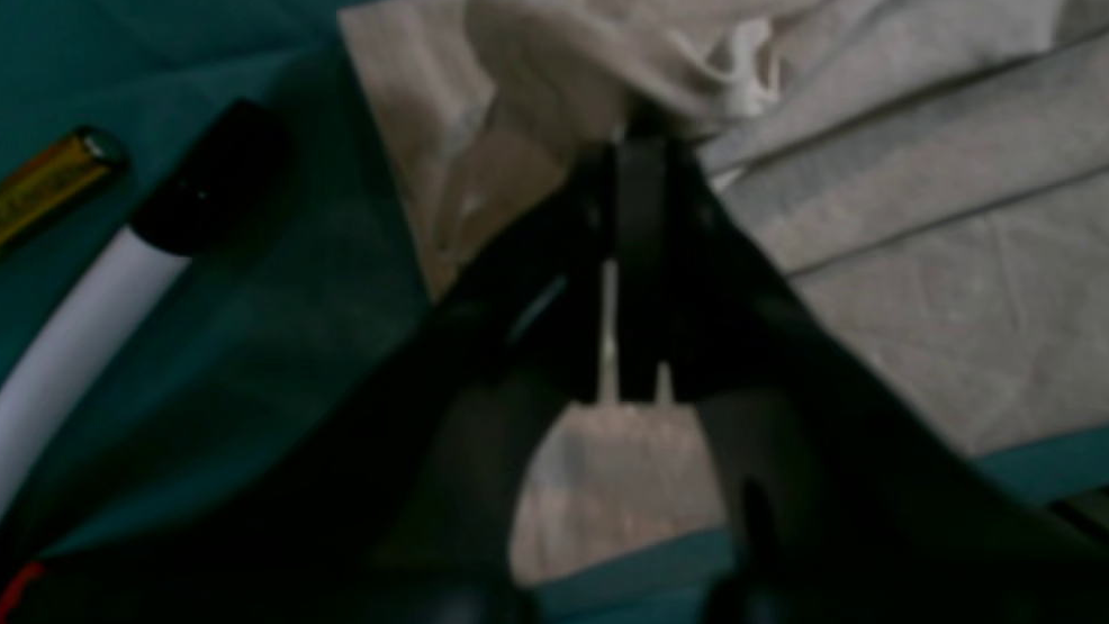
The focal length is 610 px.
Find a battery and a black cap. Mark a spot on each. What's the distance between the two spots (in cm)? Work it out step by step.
Battery: at (32, 199), depth ≈ 14.6 cm
Black cap: at (217, 175), depth ≈ 15.2 cm
Difference across the image ≈ 4.3 cm
Depth difference = 15.2 − 14.6 = 0.6 cm
Total distance = √(difference across the image² + depth difference²) = √(4.3² + 0.6²) = 4.3 cm
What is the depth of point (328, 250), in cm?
16.2
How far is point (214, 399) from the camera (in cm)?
16.3
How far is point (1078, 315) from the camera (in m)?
0.175
